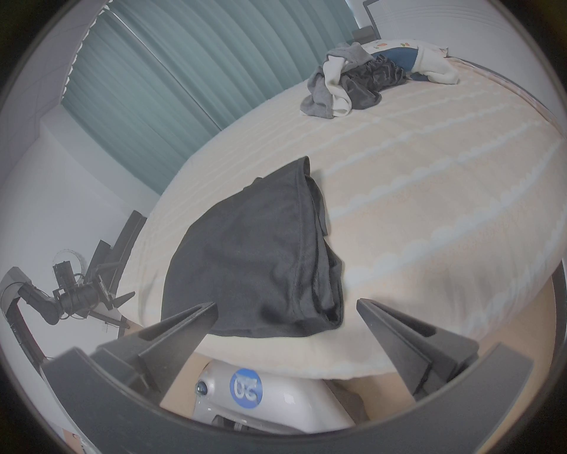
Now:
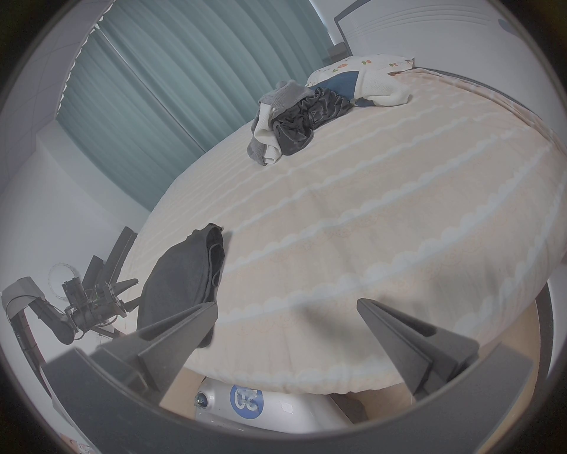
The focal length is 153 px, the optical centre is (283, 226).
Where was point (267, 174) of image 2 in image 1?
[344, 123]
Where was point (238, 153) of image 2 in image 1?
[280, 118]
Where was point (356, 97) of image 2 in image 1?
[413, 70]
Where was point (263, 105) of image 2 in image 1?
[333, 58]
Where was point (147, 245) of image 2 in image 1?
[166, 220]
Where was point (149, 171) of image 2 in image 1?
[161, 153]
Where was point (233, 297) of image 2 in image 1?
[370, 241]
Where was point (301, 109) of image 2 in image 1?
[367, 70]
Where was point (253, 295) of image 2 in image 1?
[406, 231]
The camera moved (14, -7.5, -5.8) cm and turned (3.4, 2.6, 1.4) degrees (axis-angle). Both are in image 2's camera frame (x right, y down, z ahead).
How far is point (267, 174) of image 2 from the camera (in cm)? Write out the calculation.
Match in image 1: (344, 123)
Lens distortion: too large to triangulate
Depth ~ 33.5 cm
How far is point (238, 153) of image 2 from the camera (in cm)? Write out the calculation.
Match in image 1: (280, 118)
Lens distortion: too large to triangulate
Depth ~ 57.9 cm
